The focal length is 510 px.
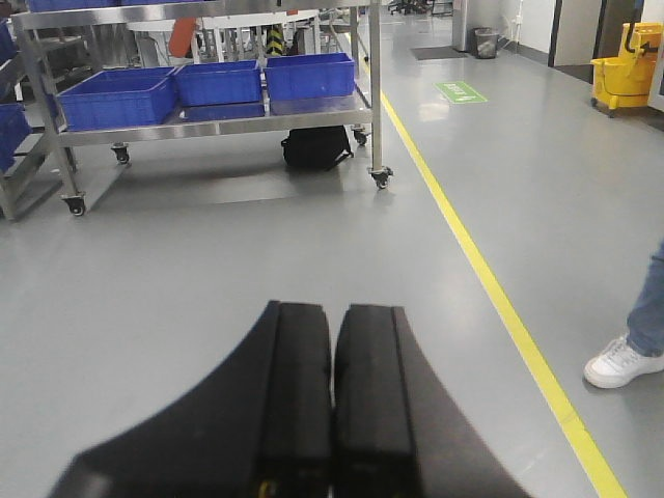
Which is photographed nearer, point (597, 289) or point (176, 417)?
point (176, 417)

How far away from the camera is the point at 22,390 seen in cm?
137.2

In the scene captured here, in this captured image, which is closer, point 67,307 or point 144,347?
point 144,347

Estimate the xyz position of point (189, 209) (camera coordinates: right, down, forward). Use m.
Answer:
(-0.612, -0.070, 2.337)

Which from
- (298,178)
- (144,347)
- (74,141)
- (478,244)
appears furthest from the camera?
(298,178)

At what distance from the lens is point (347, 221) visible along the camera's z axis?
84.36 inches

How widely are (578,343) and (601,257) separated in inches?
20.00

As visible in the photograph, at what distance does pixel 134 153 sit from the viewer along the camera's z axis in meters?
3.09

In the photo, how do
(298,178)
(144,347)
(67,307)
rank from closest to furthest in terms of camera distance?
(144,347) → (67,307) → (298,178)

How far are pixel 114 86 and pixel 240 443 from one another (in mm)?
2851

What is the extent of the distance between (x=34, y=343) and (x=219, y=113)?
1.26 meters

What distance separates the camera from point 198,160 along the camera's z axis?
291.5cm

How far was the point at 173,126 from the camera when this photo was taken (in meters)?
2.20

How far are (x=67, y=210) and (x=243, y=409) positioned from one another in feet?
8.53

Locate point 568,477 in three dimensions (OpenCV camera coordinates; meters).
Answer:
(0.505, 0.526, 1.074)

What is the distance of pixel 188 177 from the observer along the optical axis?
8.823 feet

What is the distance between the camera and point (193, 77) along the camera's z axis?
2.51 meters

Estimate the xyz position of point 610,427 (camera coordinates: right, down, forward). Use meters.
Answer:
(0.652, 0.465, 1.182)

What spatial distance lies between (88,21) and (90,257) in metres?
0.93

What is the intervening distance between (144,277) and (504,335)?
1219 mm

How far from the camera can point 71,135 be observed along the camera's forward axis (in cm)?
220.2

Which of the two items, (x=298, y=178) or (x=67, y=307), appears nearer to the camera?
(x=67, y=307)

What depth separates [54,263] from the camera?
197.1 centimetres
